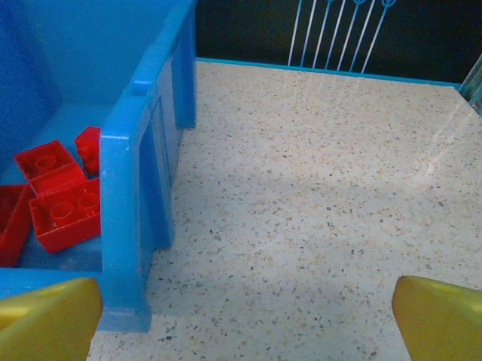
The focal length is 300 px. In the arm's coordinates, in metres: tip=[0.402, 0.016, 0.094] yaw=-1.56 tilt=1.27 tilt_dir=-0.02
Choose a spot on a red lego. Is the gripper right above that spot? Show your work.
Red lego: pixel (16, 223)
Spot straight below the gripper: below the image
Offset right in the image ≈ -0.132 m
Offset up in the image ≈ 0.065 m
Image right, in the arm's axes = (cos(yaw), sin(yaw)) = (cos(-1.56), sin(-1.56)) = (0.011, -1.000)
Image up, in the arm's axes = (-sin(yaw), cos(yaw)) = (1.000, 0.011)
Move = offset right · image right + offset up · image up = -0.132 · (0.011, -1.000) + 0.065 · (1.000, 0.011) = (0.064, 0.133) m
Goal = tip + move = (0.402, 0.016) + (0.064, 0.133) = (0.466, 0.149) m
Distance to move = √(0.064² + 0.133²) = 0.148 m
Lined up (within 0.02 m)? 0.148 ≥ 0.02, so no
